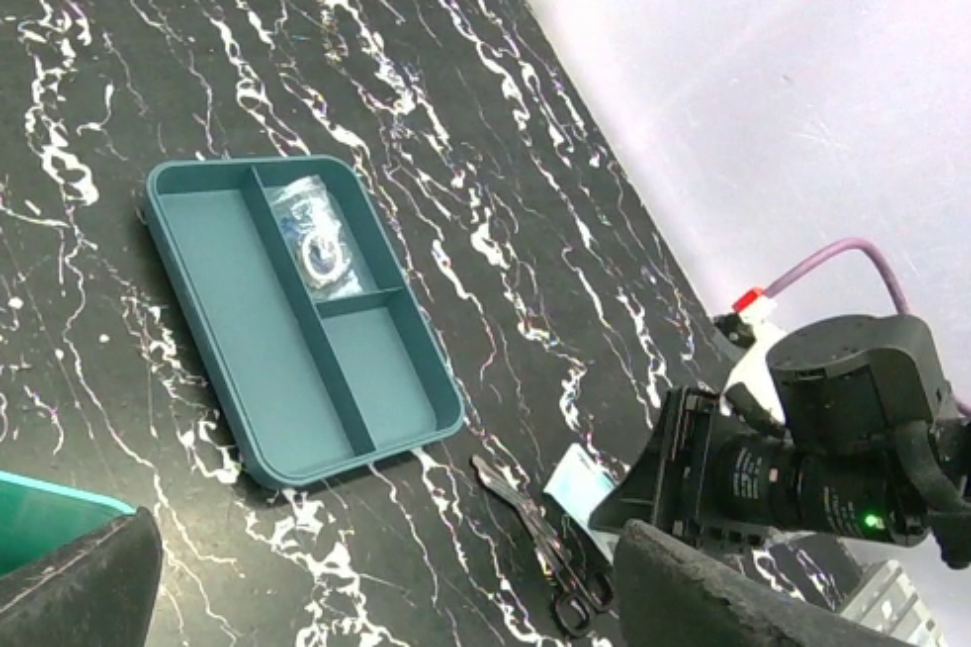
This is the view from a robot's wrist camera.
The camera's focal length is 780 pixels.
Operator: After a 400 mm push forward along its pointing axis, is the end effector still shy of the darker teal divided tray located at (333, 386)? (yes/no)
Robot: no
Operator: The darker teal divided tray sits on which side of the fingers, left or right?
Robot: left
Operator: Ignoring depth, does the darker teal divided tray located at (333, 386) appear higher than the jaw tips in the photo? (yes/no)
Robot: yes
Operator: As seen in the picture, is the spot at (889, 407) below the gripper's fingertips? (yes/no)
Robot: no
